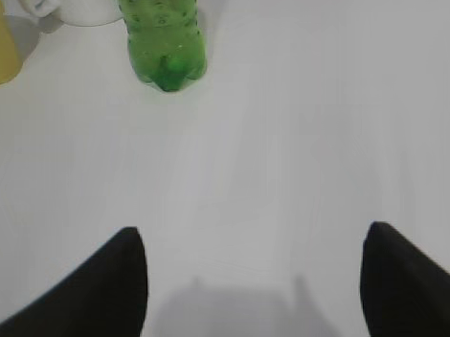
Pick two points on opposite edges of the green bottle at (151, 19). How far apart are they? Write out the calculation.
Physical span ≈ 4.8 cm
Edges: (124, 23), (198, 14)
Apparent span = √((198 - 124)² + (23 - 14)²) = 75 px
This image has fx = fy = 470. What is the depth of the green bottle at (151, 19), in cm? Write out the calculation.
Distance = focal length · physical span / apparent span = 470 · 4.8 / 75 = 30.1 cm
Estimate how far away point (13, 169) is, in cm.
30.6
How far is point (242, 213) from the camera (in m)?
0.285
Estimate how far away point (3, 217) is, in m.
0.284
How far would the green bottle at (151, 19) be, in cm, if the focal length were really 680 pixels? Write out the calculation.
Distance = focal length · physical span / apparent span = 680 · 4.8 / 75 = 43.5 cm
